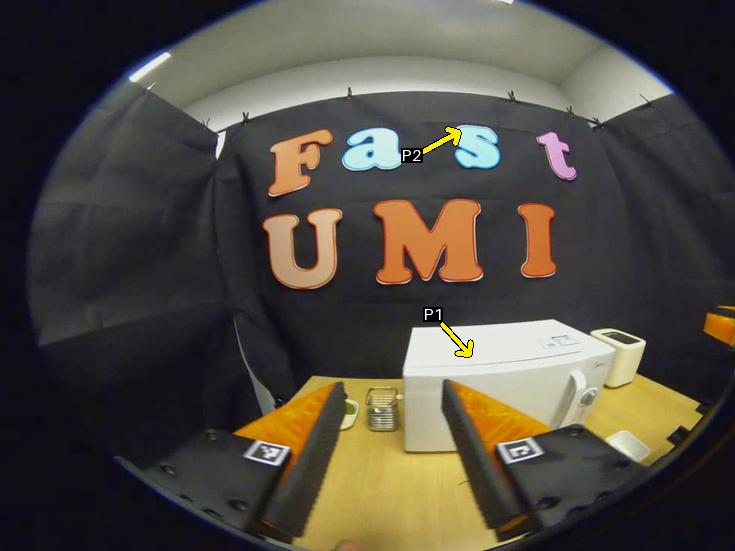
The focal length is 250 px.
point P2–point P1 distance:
91.0 cm
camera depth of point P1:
38.9 cm
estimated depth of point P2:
77.0 cm
